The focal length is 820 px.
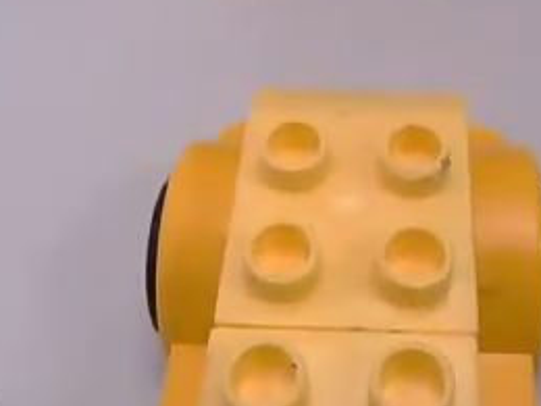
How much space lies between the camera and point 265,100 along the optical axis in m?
0.119

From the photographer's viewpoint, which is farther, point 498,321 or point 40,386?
point 40,386

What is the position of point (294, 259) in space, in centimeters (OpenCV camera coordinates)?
(0.3, 0.7, 10.3)

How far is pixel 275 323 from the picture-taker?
98 millimetres

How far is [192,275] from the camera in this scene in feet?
0.380

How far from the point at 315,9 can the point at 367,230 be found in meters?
0.096

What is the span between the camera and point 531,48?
0.173 meters

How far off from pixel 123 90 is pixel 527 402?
0.108 metres

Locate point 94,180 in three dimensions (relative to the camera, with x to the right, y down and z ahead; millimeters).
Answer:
(-34, -5, 165)

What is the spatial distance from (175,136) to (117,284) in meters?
0.034

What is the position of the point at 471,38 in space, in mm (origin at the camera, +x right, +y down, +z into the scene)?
(45, -37, 176)

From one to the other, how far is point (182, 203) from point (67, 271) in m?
0.044

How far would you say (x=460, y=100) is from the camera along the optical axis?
11.6cm

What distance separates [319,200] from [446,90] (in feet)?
0.237

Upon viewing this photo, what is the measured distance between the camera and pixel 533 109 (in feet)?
0.535

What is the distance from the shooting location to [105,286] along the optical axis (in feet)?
0.494

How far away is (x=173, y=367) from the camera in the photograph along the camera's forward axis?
0.382ft

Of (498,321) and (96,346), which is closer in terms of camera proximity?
(498,321)

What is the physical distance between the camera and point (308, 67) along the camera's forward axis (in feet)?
0.577
